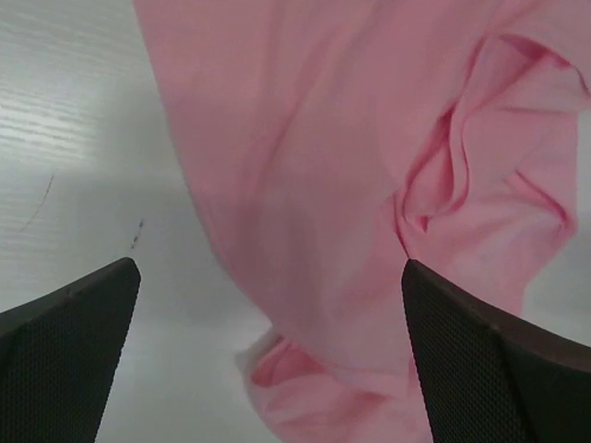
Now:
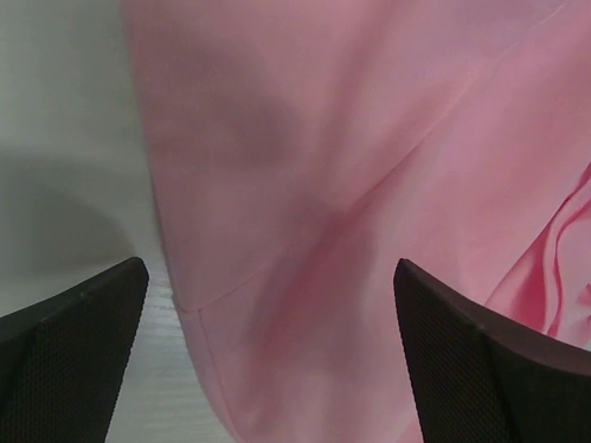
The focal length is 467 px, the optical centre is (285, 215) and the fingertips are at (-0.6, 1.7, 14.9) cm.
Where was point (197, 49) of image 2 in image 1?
[181, 30]
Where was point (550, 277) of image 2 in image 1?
[457, 160]
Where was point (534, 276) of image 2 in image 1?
[448, 161]
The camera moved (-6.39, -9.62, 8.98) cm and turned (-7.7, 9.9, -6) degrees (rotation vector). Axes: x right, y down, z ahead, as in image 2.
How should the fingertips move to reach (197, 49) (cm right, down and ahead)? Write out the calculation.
Same point in image 1: (181, 30)
Lens distortion: small
Corrected for the turn = (181, 30) rotated by (7.7, -9.9, 6) degrees = (108, -76)
Parallax in y = -76 - 49 = -125 px
Pixels from centre = -76 - 215 = -291 px
Depth = (focal length · move down - pixels from centre · move ahead) / parallax = (467 · (-9.62) - (-291) · 8.98) / (-125) = (-4492.54 - (-2613.18)) / (-125) = -1879.36 / (-125) = 15.0 cm
Right of the camera = (x - centre x) · depth / focal length = (197 - 285) · 15.0 / 467 = -2.8 cm
Down from the camera = (y - centre y) · depth / focal length = (49 - 215) · 15.0 / 467 = -5.3 cm
Offset = (right, down, depth) - fingertips = (-2.8, -5.3, 15.0) - (-0.6, 1.7, 14.9) = (-2.2, -7.0, 0.1) cm
Would closing now pinch that exact spot? no
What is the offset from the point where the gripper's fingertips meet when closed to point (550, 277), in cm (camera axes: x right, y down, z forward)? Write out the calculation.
Same point in image 1: (457, 160)
Lens distortion: small
Corrected for the turn = (457, 160) rotated by (7.7, -9.9, 6) degrees = (381, 113)
Parallax in x = 381 - 550 = -169 px
Pixels from centre = 381 - 285 = 96 px
Depth = (focal length · move right - pixels from centre · move ahead) / parallax = (467 · (-6.39) - 96 · 8.98) / (-169) = (-2984.13 - 862.08) / (-169) = -3846.21 / (-169) = 22.8 cm
Right of the camera = (x - centre x) · depth / focal length = (550 - 285) · 22.8 / 467 = 12.9 cm
Down from the camera = (y - centre y) · depth / focal length = (277 - 215) · 22.8 / 467 = 3.0 cm
Offset = (right, down, depth) - fingertips = (12.9, 3.0, 22.8) - (-0.6, 1.7, 14.9) = (13.5, 1.3, 7.9) cm
Would closing now pinch that exact spot? no
